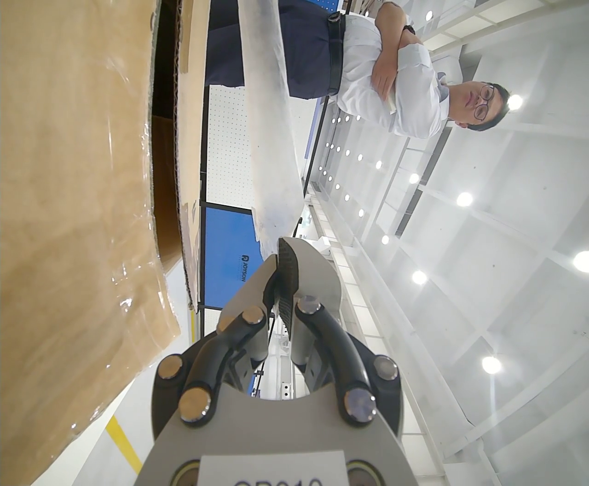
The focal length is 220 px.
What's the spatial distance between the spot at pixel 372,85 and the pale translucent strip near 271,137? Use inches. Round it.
The distance is about 32 in.
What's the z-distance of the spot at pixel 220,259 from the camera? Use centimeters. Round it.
It's about 276 cm away.
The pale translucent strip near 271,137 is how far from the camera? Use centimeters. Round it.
13 cm or so.
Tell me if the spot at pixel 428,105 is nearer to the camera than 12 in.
nope
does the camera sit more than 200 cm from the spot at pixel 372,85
nope
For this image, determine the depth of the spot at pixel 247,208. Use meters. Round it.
Depth: 2.45 m.
